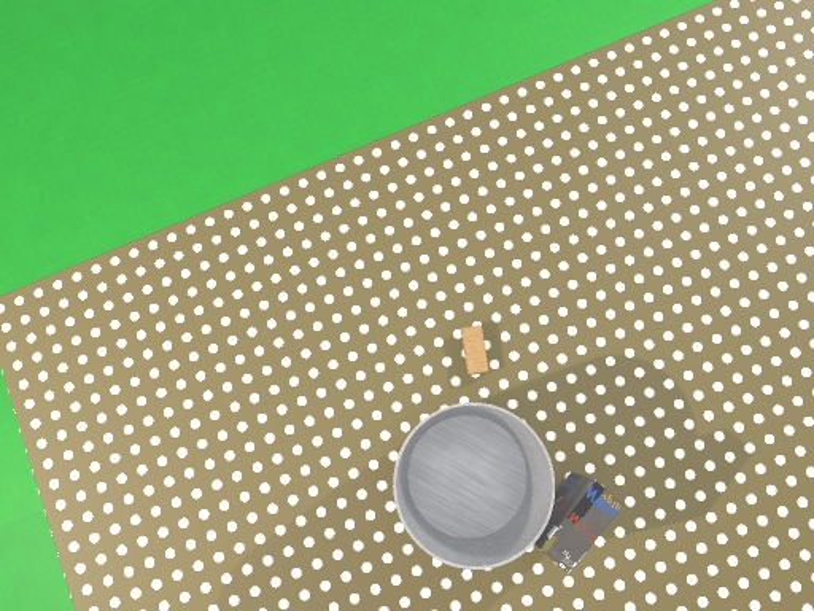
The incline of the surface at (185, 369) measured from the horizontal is 0 deg.
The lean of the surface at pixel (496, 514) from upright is 90 deg.
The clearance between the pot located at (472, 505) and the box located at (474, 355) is 4.0 centimeters.
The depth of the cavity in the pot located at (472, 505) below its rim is 10.2 centimeters.
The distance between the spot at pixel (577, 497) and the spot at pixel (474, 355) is 18.6 centimeters.
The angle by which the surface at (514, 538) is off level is 86 deg.
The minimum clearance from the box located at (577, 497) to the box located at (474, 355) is 13.9 centimeters.
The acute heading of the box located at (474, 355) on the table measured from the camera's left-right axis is 82 deg.
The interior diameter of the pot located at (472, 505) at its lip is 14.4 centimeters.
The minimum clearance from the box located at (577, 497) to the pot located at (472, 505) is 0.8 centimeters.
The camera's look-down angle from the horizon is 79 deg.
